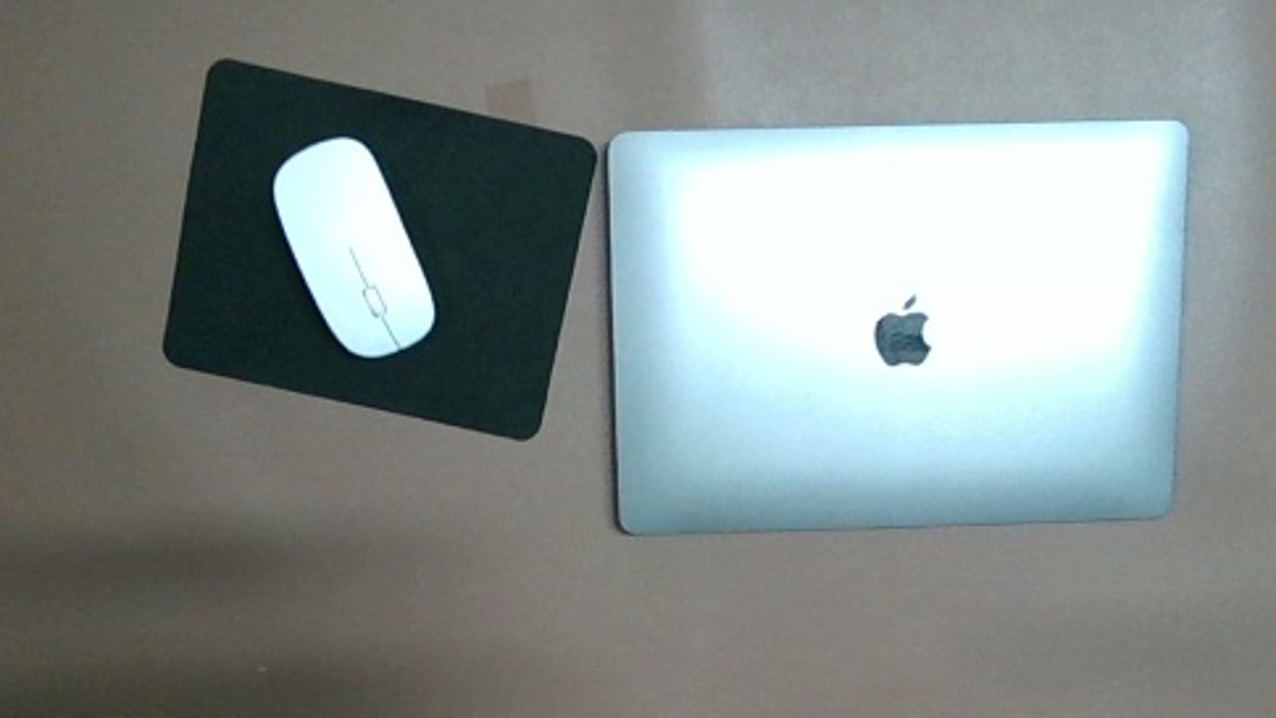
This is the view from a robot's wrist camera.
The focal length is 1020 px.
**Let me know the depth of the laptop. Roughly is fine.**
53 cm

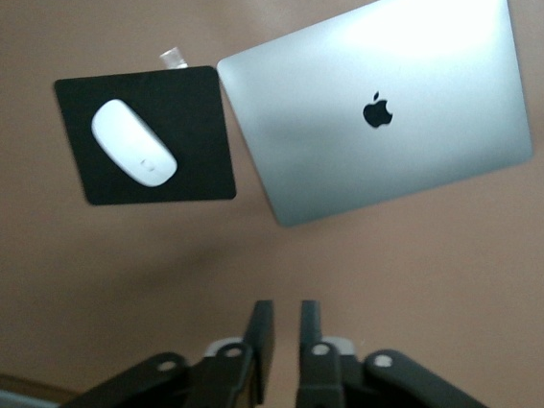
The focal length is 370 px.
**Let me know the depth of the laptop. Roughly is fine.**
40 cm

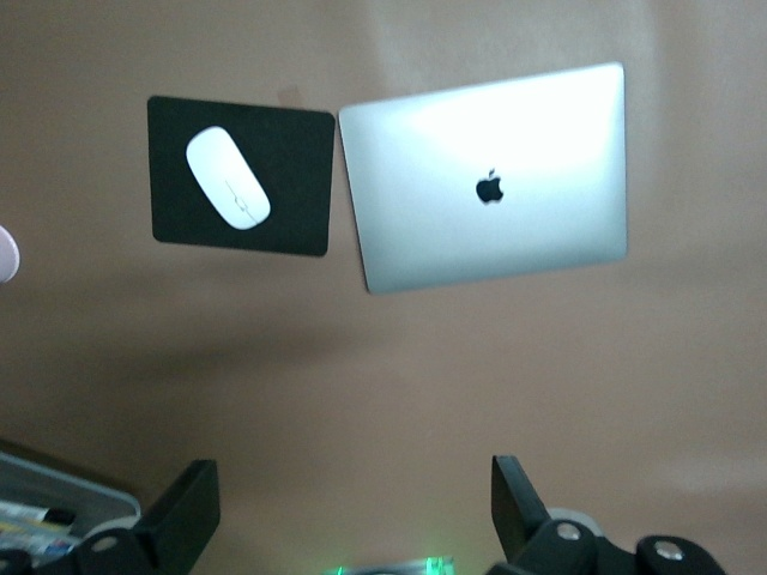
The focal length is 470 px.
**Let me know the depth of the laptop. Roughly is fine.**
51 cm

